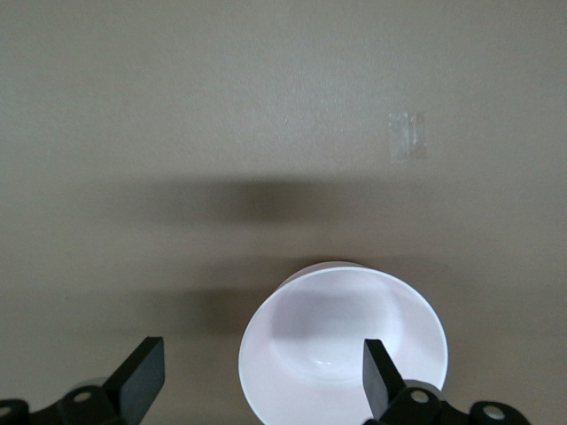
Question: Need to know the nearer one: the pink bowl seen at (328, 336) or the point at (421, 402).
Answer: The point at (421, 402) is nearer.

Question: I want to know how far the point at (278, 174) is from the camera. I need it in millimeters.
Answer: It's 216 mm away.

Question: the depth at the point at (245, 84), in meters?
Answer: 0.207 m or so.

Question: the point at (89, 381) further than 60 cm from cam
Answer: No

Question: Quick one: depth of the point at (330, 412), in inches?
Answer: Estimated at 8.7 in.

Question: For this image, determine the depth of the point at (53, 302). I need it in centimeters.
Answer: About 23.3 cm from the camera.

